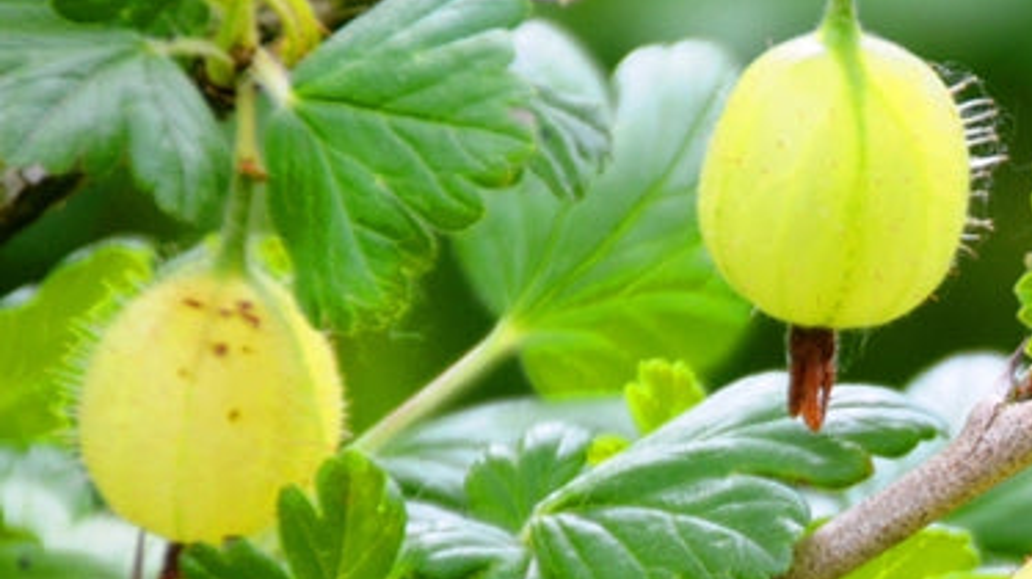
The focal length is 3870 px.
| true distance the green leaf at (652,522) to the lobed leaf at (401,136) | 3.0 centimetres. |
